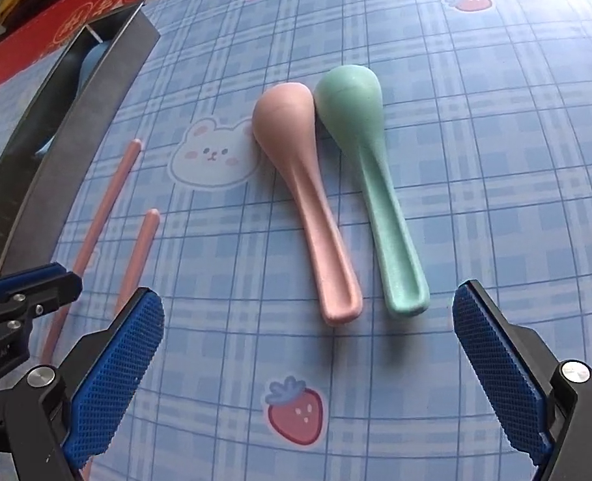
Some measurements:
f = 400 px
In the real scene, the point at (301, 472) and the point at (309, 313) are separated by 2.8 inches, point to point.
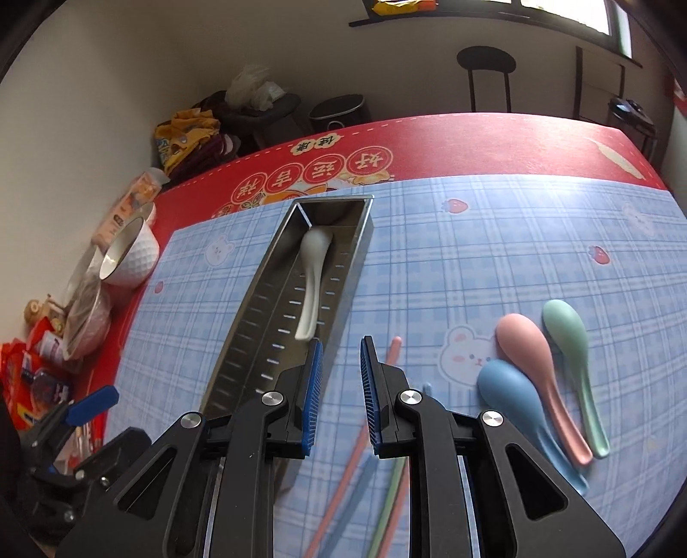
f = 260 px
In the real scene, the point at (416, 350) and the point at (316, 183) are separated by 11.1 inches, point to point.
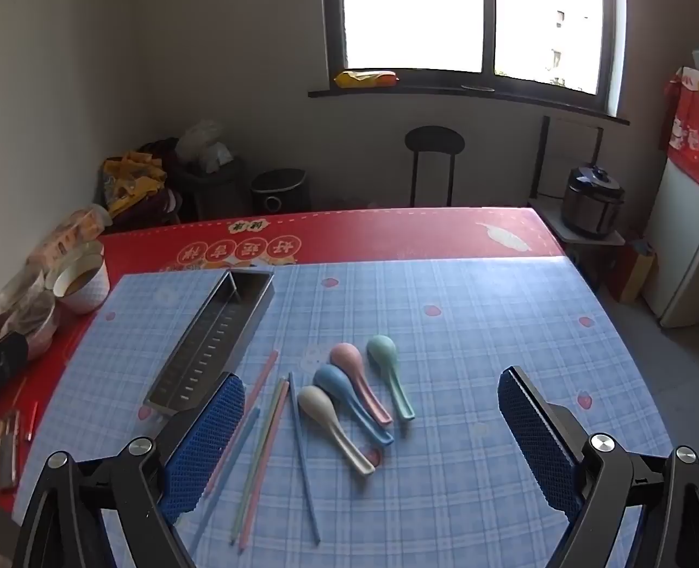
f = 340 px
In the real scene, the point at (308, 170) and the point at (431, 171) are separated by 21.4 inches, point to point.
